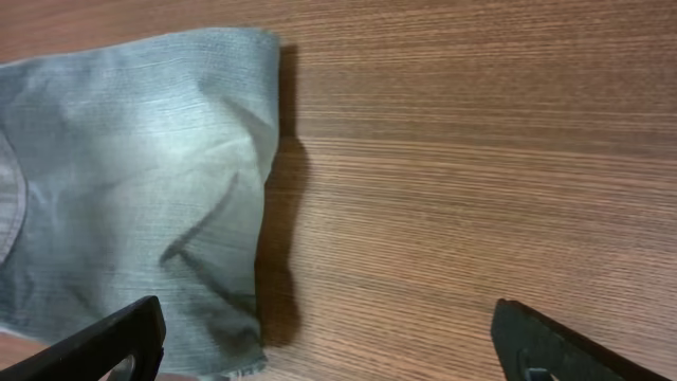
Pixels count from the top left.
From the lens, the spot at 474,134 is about 215 millimeters away.
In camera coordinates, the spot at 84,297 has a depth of 265 millimeters.
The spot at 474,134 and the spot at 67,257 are 325 millimeters apart.
